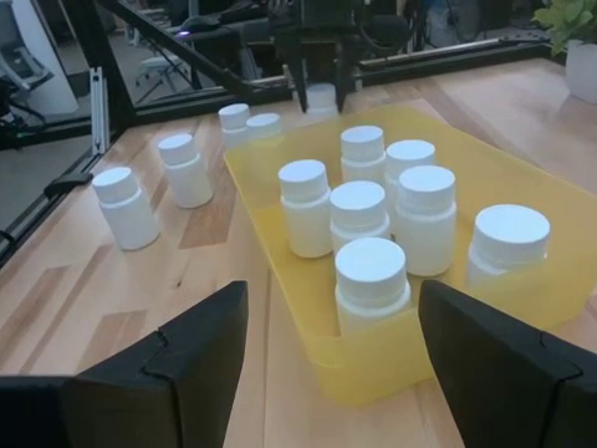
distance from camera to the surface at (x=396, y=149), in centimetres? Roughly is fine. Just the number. 31
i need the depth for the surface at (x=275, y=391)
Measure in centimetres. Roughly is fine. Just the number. 24
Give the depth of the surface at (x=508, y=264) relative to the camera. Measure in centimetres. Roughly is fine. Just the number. 21
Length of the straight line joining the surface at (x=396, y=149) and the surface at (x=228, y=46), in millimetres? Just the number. 1063
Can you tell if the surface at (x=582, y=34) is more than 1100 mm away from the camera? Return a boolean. False
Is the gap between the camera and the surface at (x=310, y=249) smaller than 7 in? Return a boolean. False
